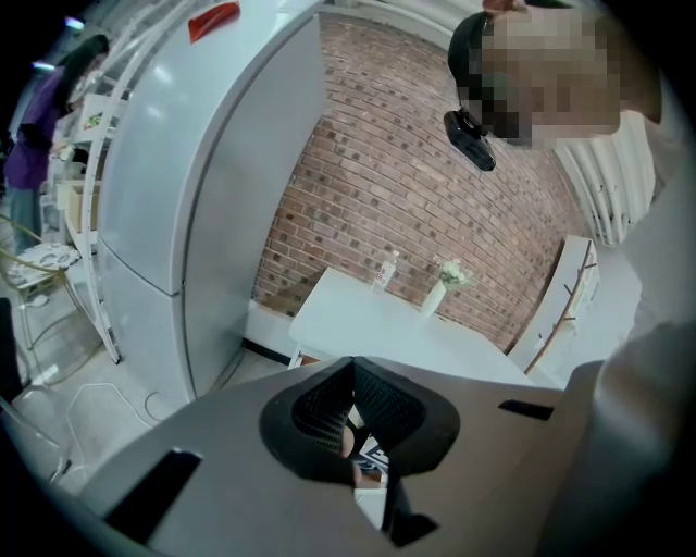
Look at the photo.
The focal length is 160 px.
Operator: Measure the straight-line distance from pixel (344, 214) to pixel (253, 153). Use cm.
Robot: ~48.9 cm.
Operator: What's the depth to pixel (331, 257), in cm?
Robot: ~83.8 cm.
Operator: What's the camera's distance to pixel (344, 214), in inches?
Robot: ~30.7 in.
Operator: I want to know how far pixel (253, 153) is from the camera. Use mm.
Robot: ~354 mm.
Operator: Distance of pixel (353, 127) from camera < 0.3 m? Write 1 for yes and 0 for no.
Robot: 0
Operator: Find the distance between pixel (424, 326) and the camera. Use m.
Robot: ~0.660 m.
